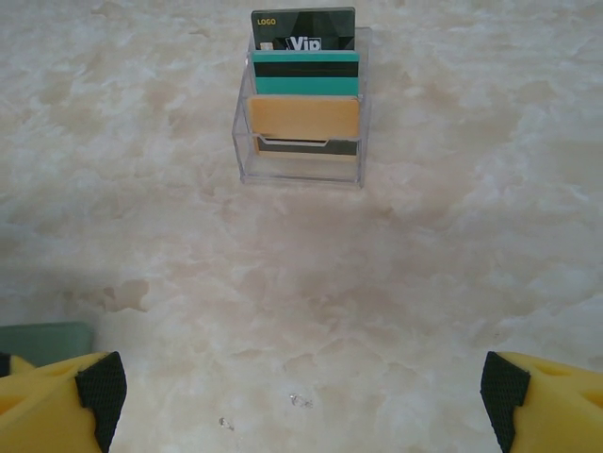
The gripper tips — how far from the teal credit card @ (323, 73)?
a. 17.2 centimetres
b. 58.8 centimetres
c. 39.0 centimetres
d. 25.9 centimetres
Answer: d
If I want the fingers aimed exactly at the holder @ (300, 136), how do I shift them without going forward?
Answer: 0.1 centimetres to the left; 0.9 centimetres up
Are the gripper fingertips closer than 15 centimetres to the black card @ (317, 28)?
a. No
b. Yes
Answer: a
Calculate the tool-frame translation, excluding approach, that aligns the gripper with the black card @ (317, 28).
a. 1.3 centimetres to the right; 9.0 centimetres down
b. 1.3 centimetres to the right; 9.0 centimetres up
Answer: b
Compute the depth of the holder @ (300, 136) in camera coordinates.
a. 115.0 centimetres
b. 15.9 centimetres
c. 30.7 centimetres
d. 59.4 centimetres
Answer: c
